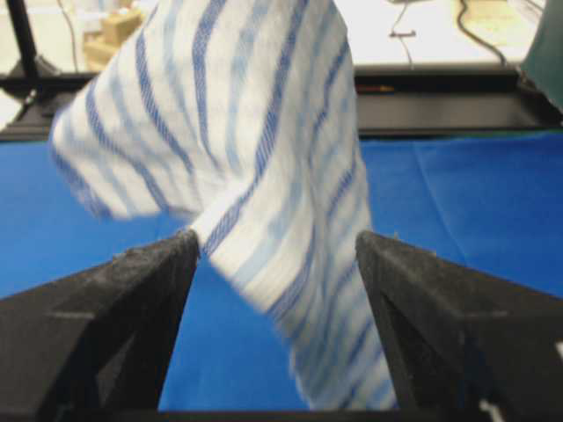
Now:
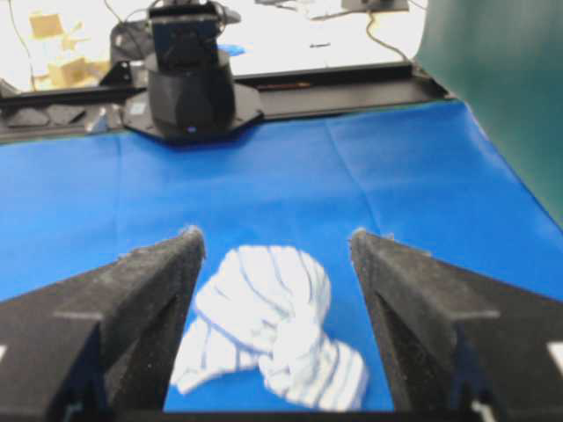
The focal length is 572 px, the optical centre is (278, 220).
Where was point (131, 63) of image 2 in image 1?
hidden
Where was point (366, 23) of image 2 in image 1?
[457, 10]
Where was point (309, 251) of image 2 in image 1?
hidden
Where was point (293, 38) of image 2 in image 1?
[372, 23]
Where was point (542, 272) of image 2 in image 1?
out of view
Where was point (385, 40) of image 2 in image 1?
[480, 34]
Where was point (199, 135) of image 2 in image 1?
hidden
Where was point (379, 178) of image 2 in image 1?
[479, 234]
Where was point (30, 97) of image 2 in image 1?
[69, 79]
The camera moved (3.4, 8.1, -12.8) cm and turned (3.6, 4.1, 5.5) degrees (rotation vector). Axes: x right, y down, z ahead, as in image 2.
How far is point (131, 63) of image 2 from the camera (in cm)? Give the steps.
In image 1: hidden, so can't triangulate
Depth: about 94.7 cm
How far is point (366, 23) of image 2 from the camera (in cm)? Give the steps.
In image 1: (457, 10)
Lens distortion: small
With the camera's turn undone = (457, 10) rotated by (-3.6, -4.1, -5.5) degrees = (391, 40)
Shift in x = 391 - 366 = 25 px
Pixels from centre = 391 - 278 = 113 px
Depth = (focal length * move right - pixels from centre * move ahead) / shift = (572 * 3.4 - 113 * (-12.8)) / 25 = (1944.8 - (-1446.4)) / 25 = 3391.2 / 25 = 135.6 cm
